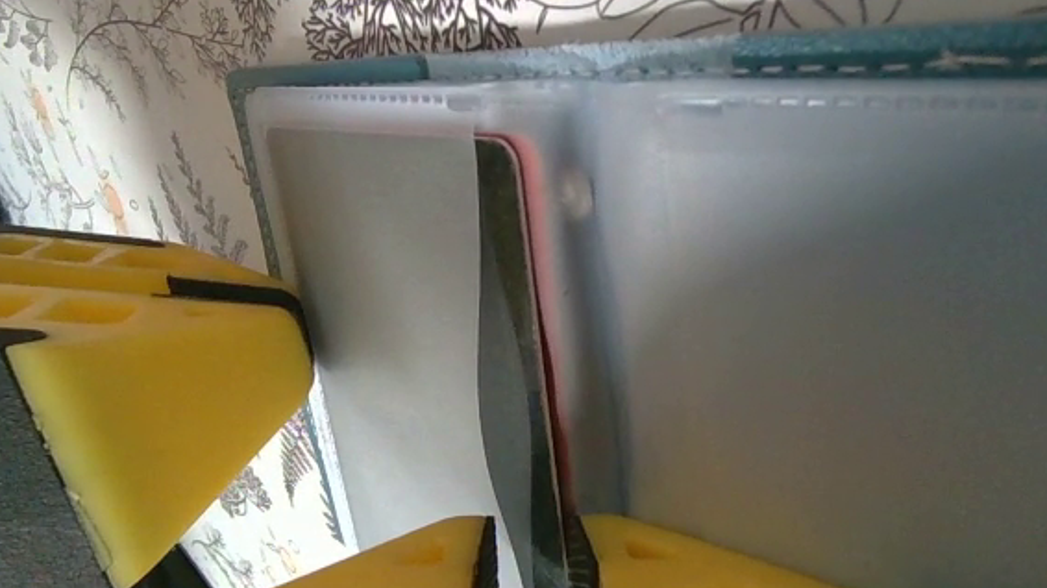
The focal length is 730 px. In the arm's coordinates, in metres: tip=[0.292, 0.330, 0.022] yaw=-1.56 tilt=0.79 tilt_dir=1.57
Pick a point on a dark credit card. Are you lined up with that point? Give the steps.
Dark credit card: at (515, 365)
Where the gripper would land if lowered vertically: (557, 531)
Gap right in the image ~ -0.008 m
Gap up in the image ~ 0.022 m
Image right, in the arm's axes = (cos(yaw), sin(yaw)) = (cos(-1.56), sin(-1.56)) = (0.011, -1.000)
Image up, in the arm's axes = (-sin(yaw), cos(yaw)) = (1.000, 0.011)
Move = gap right * image right + gap up * image up = -0.008 * (0.011, -1.000) + 0.022 * (1.000, 0.011) = (0.022, 0.008) m
Target = tip + move = (0.292, 0.330) + (0.022, 0.008) = (0.314, 0.338) m
Length of the move = sqrt(0.022**2 + 0.008**2) = 0.023 m
Lined up (within 0.02 m)? 0.023 >= 0.02, so no
